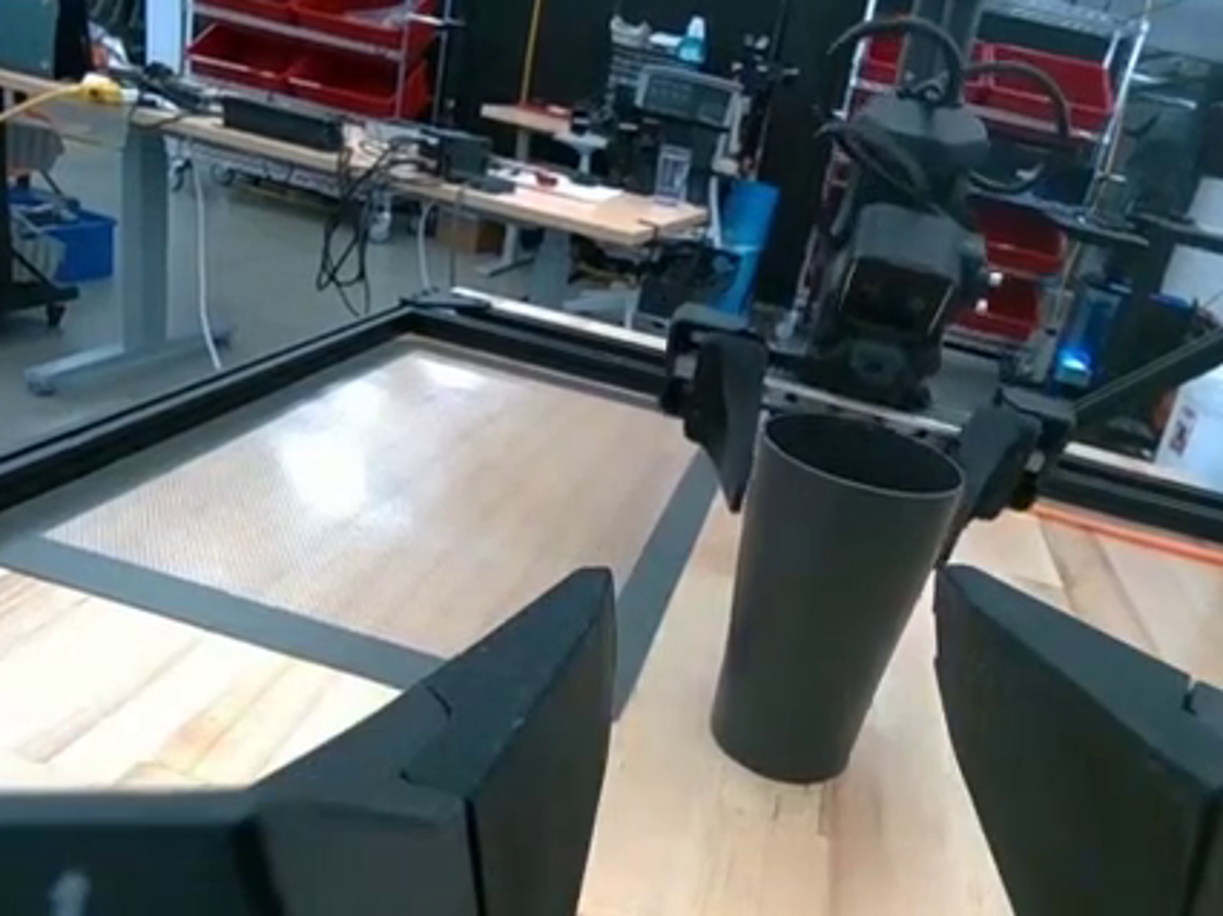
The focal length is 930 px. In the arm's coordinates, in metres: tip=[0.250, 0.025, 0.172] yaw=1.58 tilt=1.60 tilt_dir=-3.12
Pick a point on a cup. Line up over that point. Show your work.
Cup: pixel (831, 604)
Spot straight below the gripper: below the picture
Offset right in the picture ≈ 0.058 m
Offset up in the picture ≈ 0.197 m
Picture right, in the arm's axes = (cos(yaw), sin(yaw)) = (cos(1.58), sin(1.58)) = (-0.009, 1.000)
Picture up, in the arm's axes = (-sin(yaw), cos(yaw)) = (-1.000, -0.009)
Move = offset right × picture right + offset up × picture up = 0.058 × (-0.009, 1.000) + 0.197 × (-1.000, -0.009) = (-0.198, 0.056) m
Goal = tip + move = (0.250, 0.025) + (-0.198, 0.056) = (0.052, 0.081) m
Distance to move = √((-0.198)² + 0.056²) = 0.206 m
Lined up before the move (within 0.02 m)? 0.206 ≥ 0.02, so no
